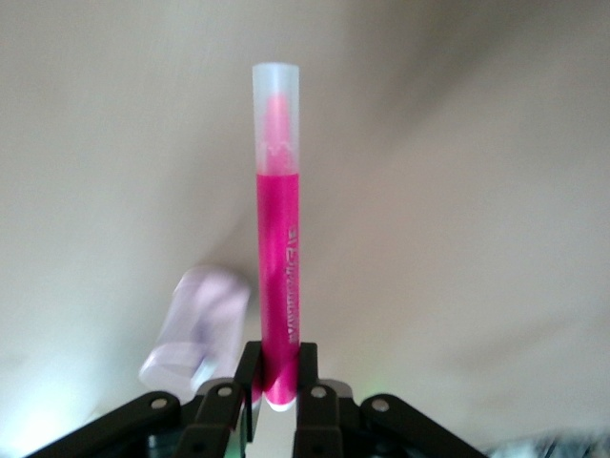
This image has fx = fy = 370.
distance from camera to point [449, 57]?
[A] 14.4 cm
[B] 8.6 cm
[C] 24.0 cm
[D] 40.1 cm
[C]
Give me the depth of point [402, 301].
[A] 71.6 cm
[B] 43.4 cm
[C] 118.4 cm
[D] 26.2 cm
[B]
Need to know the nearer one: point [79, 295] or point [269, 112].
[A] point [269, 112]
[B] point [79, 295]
[A]
